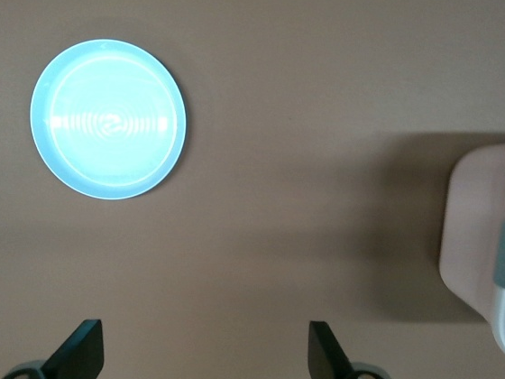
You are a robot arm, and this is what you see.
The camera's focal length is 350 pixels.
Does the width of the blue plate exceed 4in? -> yes
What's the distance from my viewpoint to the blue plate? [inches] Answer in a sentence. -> That's 16.8in.
